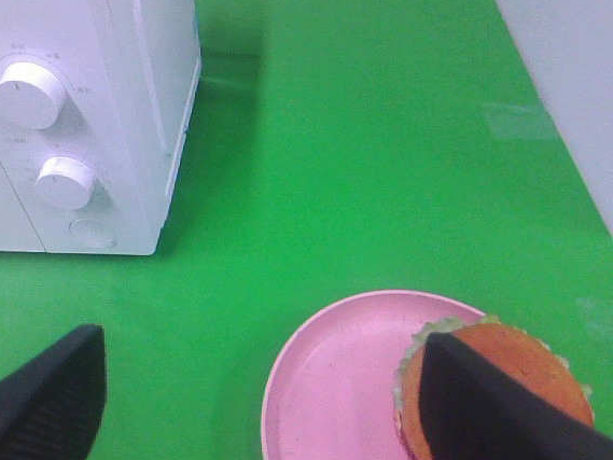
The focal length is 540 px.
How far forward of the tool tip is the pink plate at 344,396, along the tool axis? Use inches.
8.2 in
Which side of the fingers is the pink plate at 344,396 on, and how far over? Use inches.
right by 2.3 in
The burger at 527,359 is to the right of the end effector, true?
yes
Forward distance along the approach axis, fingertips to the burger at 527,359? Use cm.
14.2 cm
